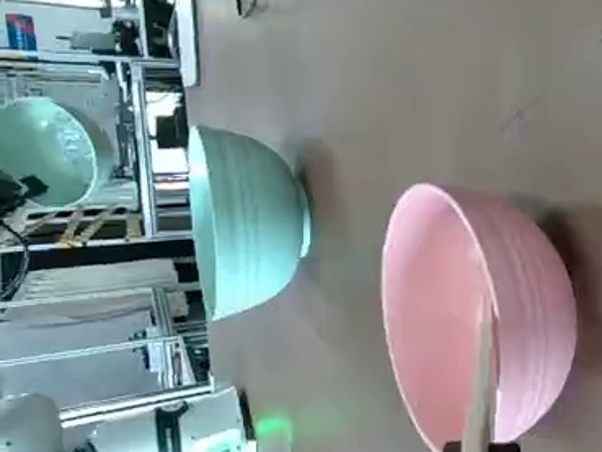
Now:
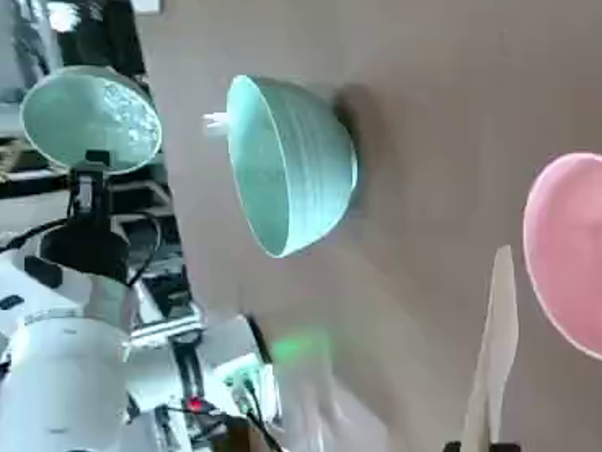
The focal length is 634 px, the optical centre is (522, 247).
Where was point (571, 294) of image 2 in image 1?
[435, 368]
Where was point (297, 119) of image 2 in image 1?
[236, 169]
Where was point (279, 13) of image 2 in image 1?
[264, 73]
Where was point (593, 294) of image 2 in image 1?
[461, 370]
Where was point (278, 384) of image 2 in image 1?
out of view
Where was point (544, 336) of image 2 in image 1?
hidden
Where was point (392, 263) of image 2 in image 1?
[333, 333]
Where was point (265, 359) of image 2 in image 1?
[248, 435]
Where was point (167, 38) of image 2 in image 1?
[200, 109]
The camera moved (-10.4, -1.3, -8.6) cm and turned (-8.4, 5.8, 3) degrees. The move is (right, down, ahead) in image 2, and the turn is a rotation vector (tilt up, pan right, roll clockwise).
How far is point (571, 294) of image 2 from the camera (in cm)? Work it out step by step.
Match in image 1: (435, 368)
Lens distortion: small
Without the rotation = (435, 368) rotated by (8.4, -5.8, -3) degrees = (375, 281)
Disparity in x = 375 - 571 = -196 px
Pixels from centre = 375 - 522 = -147 px
Depth = (focal length × move right - pixels from centre × move ahead) / disparity = (634 × (-10.4) - (-147) × (-8.6)) / (-196) = (-6593.6 - 1264.2) / (-196) = -7857.8 / (-196) = 40.1 cm
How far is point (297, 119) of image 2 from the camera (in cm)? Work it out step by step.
Match in image 1: (236, 169)
Lens distortion: small
Without the rotation = (236, 169) rotated by (8.4, -5.8, -3) degrees = (138, 83)
Disparity in x = 138 - 297 = -159 px
Pixels from centre = 138 - 522 = -384 px
Depth = (focal length × move right - pixels from centre × move ahead) / disparity = (634 × (-10.4) - (-384) × (-8.6)) / (-159) = (-6593.6 - 3302.4) / (-159) = -9896 / (-159) = 62.2 cm
